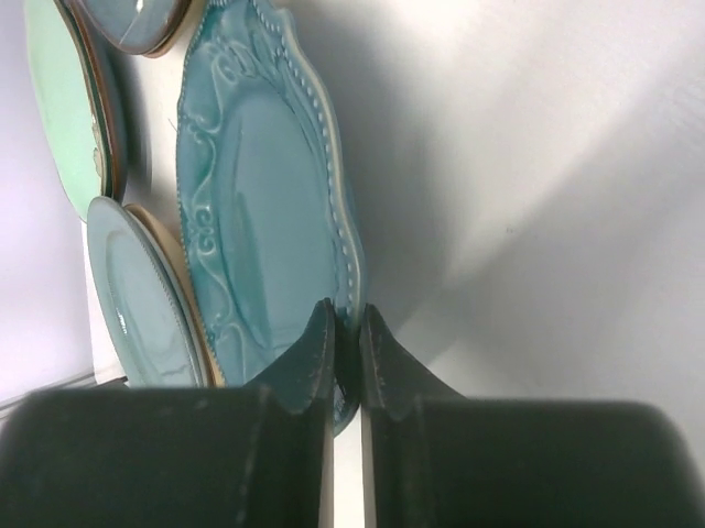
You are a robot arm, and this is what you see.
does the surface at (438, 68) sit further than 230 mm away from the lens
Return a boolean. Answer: False
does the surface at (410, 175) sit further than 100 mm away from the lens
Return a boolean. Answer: True
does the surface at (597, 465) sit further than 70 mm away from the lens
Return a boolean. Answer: False
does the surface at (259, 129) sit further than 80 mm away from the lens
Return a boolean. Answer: True
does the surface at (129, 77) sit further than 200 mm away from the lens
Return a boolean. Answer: True
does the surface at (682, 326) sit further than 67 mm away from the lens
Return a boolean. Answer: True
